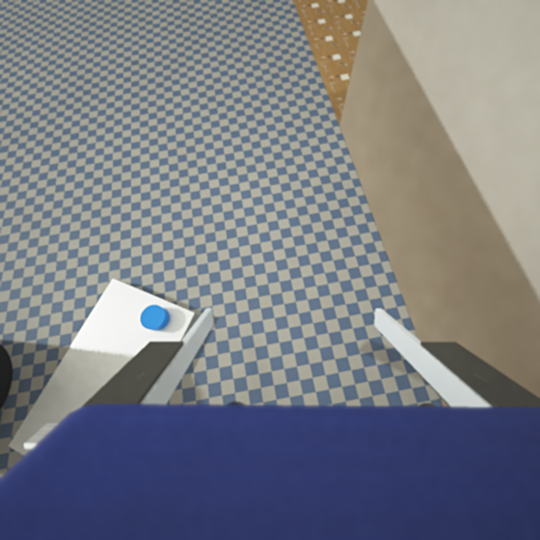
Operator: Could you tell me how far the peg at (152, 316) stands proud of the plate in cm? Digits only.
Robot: 0.9
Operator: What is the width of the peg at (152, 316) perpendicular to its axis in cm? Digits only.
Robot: 1.9
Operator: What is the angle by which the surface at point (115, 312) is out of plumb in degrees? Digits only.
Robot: 90
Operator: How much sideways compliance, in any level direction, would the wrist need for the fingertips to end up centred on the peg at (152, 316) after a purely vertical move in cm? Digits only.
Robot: 10.1
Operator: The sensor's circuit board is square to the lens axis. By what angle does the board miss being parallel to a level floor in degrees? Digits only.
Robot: 20
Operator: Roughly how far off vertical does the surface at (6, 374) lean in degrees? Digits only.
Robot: 3
